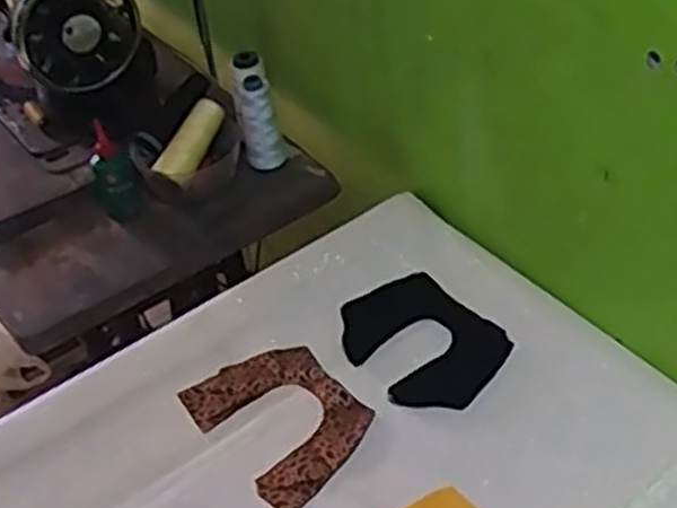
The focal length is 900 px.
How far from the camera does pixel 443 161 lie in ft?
3.20

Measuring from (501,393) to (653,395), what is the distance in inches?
5.21

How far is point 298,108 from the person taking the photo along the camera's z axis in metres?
1.19

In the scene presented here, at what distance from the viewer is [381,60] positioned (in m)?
0.96

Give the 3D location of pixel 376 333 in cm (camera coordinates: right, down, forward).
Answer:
(3.7, 7.6, 85.8)

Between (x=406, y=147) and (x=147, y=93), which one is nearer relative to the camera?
(x=406, y=147)

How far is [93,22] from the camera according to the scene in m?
1.04

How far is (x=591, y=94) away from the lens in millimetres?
708

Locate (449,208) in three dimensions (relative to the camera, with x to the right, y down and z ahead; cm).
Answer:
(12.9, -5.3, 103.0)

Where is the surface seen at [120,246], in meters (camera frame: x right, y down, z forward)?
(-0.242, -0.008, 1.018)

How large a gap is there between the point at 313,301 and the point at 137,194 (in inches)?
10.54

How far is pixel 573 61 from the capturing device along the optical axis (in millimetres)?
711

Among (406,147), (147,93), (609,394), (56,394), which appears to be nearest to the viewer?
(609,394)

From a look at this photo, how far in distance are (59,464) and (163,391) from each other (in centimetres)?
10.8

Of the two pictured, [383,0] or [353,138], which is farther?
[353,138]

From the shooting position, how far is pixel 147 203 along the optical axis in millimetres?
1041

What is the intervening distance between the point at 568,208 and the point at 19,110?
2.451 ft

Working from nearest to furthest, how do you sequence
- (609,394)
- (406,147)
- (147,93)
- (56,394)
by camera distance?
(609,394) < (56,394) < (406,147) < (147,93)

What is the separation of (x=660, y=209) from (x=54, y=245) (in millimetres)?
666

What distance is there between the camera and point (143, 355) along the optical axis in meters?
0.87

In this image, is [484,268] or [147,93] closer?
[484,268]

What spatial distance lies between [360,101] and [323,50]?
0.281 ft

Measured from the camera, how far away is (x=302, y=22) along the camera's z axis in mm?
1092
